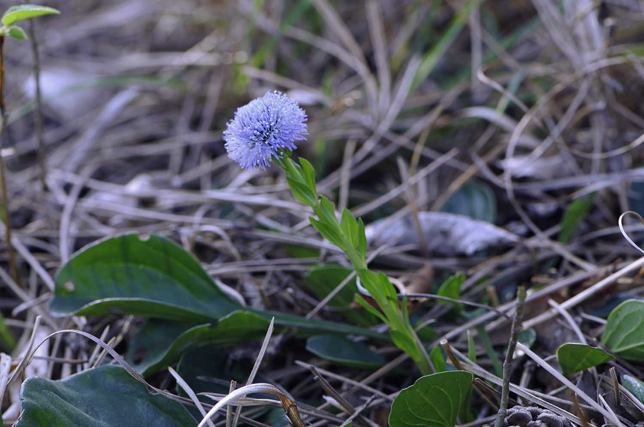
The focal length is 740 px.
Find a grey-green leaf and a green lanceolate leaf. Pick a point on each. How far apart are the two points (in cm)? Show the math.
Grey-green leaf: pixel (344, 351), depth ~ 15.7 cm
Green lanceolate leaf: pixel (155, 285), depth ~ 16.5 cm
Gap across the image ~ 4.4 cm
Depth gap = 16.5 - 15.7 = 0.8 cm
Distance = sqrt(gap across the image**2 + depth gap**2) = sqrt(4.4**2 + 0.8**2) = 4.5 cm
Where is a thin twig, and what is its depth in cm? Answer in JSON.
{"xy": [38, 105], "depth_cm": 19.0}
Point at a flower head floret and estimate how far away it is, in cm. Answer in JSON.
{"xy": [265, 130], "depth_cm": 12.9}
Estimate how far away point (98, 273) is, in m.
0.163
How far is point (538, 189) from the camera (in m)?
0.201
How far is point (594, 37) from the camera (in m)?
0.217
